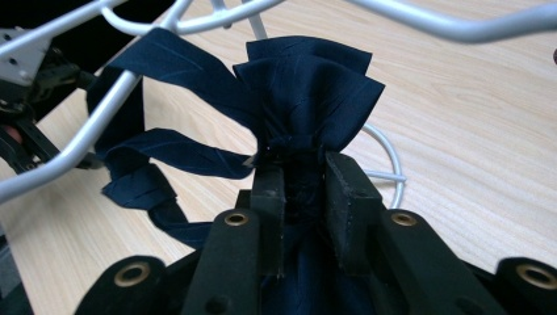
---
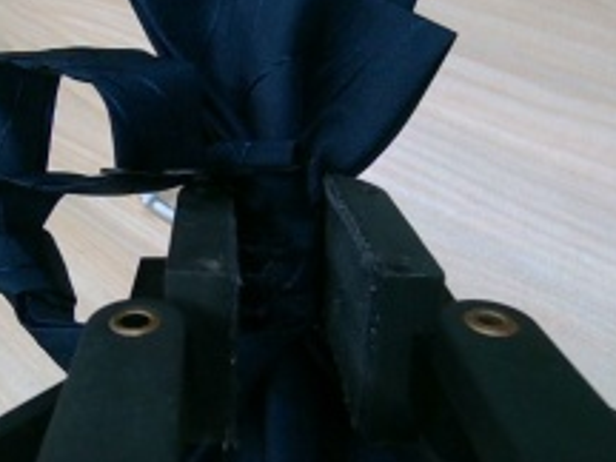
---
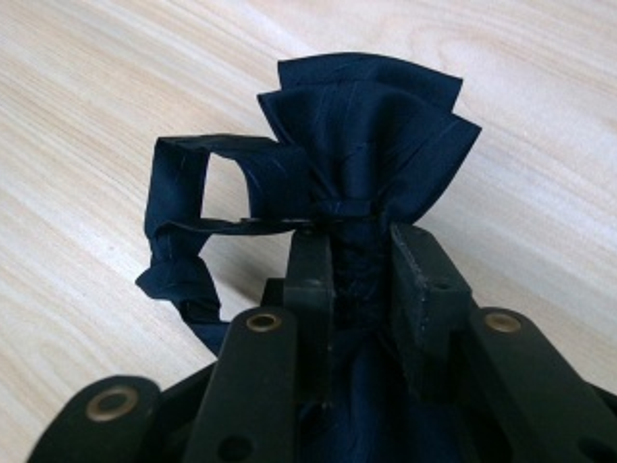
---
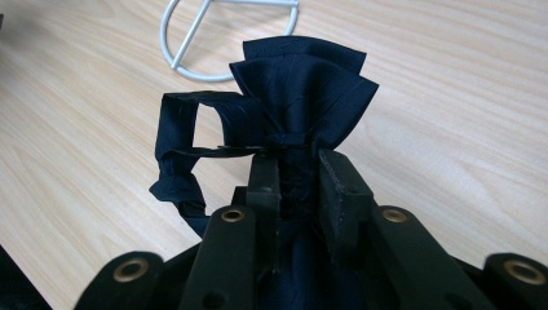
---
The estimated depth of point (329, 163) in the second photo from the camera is 0.11m.
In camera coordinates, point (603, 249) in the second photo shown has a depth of 0.27m.
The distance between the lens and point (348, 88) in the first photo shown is 0.10m.
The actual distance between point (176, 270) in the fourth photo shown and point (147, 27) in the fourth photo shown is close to 0.29m.
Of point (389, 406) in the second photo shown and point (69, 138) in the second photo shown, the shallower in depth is point (389, 406) in the second photo shown.
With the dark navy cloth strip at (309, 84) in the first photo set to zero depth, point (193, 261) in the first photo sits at -0.03m.
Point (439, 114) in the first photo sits 0.27m from the camera.
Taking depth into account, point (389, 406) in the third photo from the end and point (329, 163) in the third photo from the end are 0.05m apart.
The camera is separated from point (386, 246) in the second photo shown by 0.08m.
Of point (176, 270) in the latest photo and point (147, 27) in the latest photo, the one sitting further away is point (147, 27) in the latest photo.
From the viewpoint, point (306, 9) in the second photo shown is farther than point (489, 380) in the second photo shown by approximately 0.03m.
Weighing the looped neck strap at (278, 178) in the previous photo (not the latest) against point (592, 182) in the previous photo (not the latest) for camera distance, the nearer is the looped neck strap at (278, 178) in the previous photo (not the latest).
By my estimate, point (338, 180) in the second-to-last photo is 0.11m from the camera.
